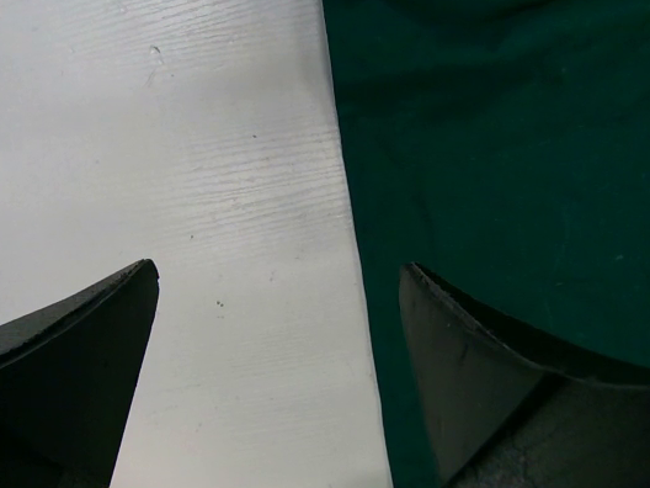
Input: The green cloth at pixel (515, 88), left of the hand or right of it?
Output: right
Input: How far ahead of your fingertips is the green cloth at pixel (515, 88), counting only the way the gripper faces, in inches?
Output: 5.5 in from the fingertips.
